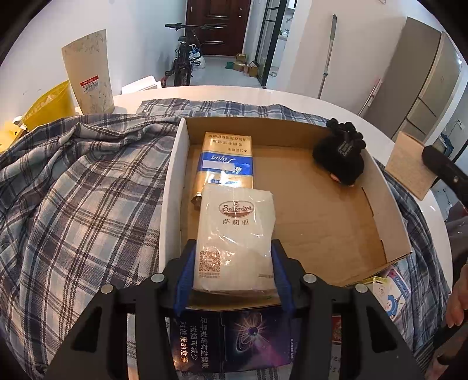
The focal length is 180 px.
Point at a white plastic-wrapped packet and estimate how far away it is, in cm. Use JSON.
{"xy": [237, 222], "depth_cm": 11.5}
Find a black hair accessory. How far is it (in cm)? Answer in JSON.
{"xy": [339, 157], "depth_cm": 18.5}
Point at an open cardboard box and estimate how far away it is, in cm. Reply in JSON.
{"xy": [380, 204], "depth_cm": 16.7}
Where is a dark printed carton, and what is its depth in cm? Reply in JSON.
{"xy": [234, 336], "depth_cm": 9.4}
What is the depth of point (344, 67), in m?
0.969
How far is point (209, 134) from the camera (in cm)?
18.9
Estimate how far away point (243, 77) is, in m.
2.235
